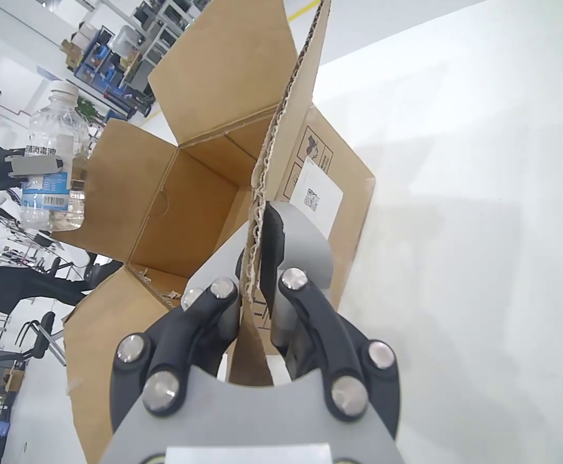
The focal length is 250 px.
(1) what depth is the box at x=197, y=191 at
Give it in metres. A rough figure will do.
Solution: 0.40 m
(2) Checking: how far is the table at x=483, y=191 from my camera right now in metres? A rough figure will do.
Solution: 0.25 m
(3) How far from the camera would you say the bottle at x=47, y=198 is in metres? A rough figure will do.
Solution: 0.26 m
